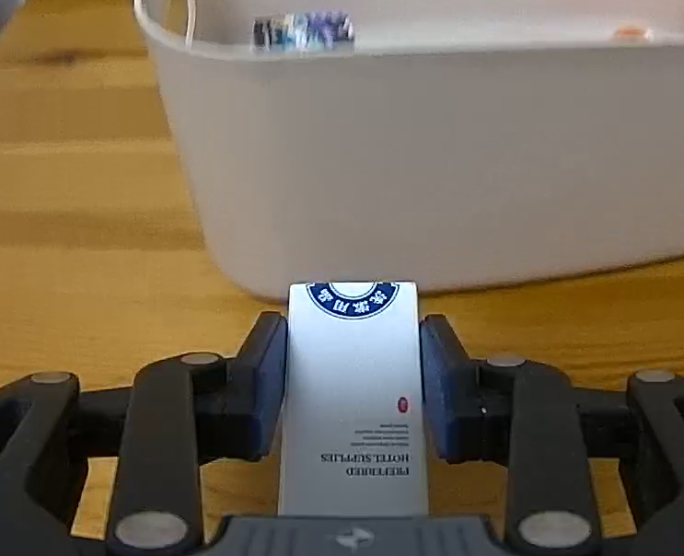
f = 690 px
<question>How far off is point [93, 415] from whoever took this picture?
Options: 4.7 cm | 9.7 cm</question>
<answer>9.7 cm</answer>
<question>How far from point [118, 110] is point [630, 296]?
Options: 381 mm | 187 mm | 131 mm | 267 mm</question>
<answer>267 mm</answer>
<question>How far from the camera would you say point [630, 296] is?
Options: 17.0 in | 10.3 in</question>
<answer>10.3 in</answer>
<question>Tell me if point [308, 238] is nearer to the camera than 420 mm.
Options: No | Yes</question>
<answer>Yes</answer>
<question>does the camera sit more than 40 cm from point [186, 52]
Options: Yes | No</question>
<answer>No</answer>
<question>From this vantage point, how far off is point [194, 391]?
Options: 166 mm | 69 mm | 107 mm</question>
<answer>107 mm</answer>
